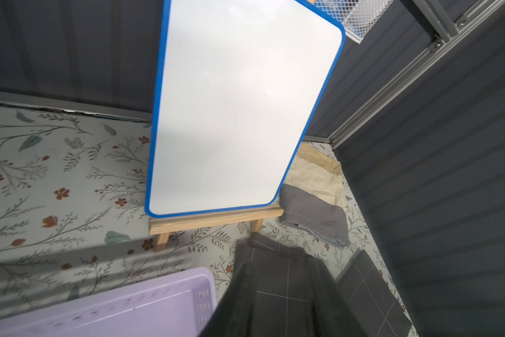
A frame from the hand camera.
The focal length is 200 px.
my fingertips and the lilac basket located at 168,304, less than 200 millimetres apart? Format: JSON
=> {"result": false}
